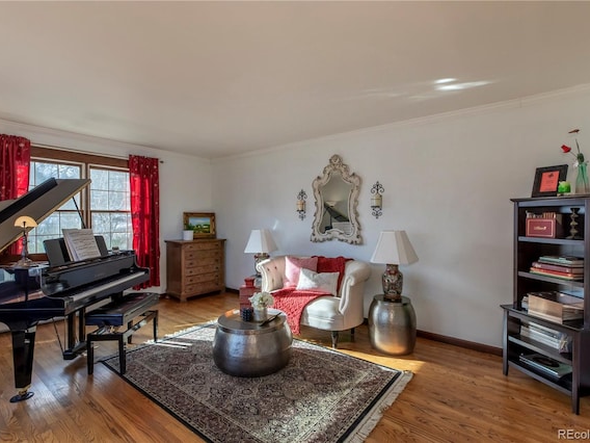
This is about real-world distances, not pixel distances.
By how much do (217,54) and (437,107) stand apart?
2.27 m

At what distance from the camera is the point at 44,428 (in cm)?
201

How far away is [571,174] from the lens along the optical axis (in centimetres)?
282

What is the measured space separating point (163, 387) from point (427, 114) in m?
3.64

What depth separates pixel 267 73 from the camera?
2.46 meters

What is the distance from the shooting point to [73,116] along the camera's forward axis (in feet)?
11.6

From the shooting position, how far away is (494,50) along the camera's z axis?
2.15 m

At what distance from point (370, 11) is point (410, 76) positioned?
0.97 meters

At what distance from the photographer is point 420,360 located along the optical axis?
3.04 meters

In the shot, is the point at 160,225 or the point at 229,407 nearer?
the point at 229,407

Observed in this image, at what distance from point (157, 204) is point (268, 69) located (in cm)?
352

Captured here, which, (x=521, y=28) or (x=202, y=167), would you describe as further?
(x=202, y=167)

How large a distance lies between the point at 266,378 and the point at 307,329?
131 cm

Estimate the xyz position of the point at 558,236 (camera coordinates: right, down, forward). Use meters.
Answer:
(2.07, 0.12, 2.52)

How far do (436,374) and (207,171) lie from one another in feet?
16.3

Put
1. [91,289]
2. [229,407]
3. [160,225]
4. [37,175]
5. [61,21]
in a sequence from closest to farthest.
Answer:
[61,21] < [229,407] < [91,289] < [37,175] < [160,225]

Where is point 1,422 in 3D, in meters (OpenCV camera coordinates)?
(-1.93, 1.32, 2.08)

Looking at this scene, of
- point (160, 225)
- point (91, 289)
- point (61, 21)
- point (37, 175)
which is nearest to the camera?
point (61, 21)

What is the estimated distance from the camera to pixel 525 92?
9.39 feet

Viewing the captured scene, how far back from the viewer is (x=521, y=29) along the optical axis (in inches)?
75.5

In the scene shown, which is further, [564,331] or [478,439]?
[564,331]

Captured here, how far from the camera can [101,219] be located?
4656 mm

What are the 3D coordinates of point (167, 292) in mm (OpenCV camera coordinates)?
(-2150, 1201, 5360)
